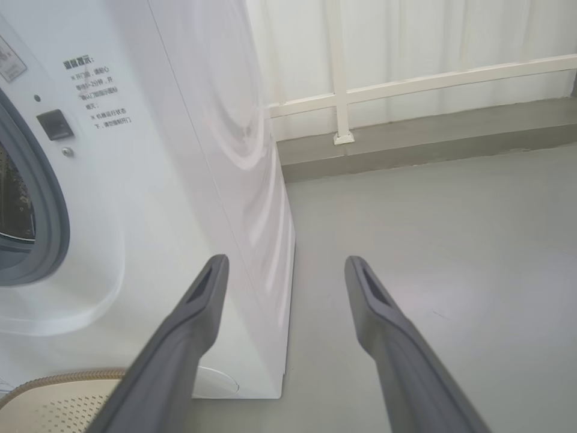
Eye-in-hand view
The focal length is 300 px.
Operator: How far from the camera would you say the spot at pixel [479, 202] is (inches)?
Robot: 31.2 inches.
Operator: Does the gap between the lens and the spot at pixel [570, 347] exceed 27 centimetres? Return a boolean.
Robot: True
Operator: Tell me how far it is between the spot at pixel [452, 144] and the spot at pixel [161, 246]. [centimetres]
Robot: 100.4 centimetres.
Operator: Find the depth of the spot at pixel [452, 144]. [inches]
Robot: 39.1 inches.
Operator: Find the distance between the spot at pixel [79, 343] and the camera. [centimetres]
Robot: 38.4 centimetres.
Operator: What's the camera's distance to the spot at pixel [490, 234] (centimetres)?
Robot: 69.0 centimetres.
